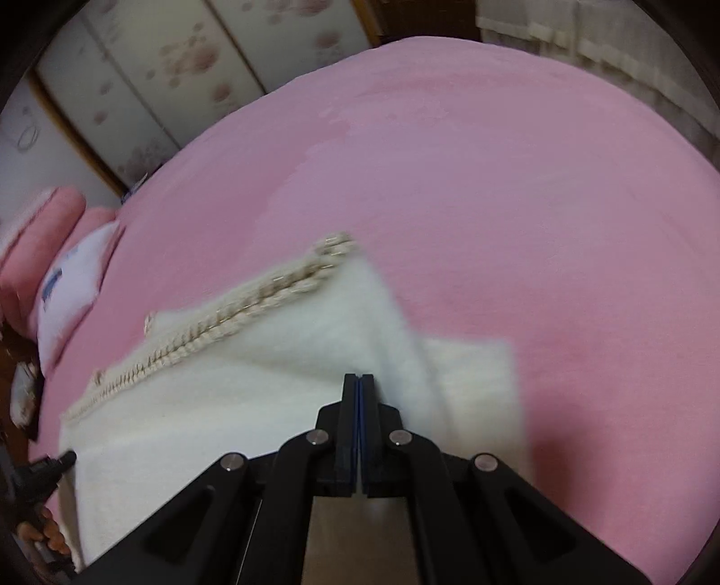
Query: Report the depth value at the surface at column 353, row 136.
Result: 22.7cm.
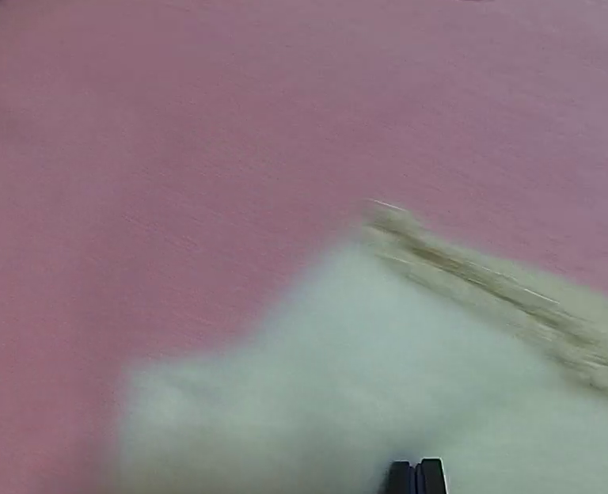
Query: Report the depth value at the surface at column 593, row 375.
Result: 13.2cm.
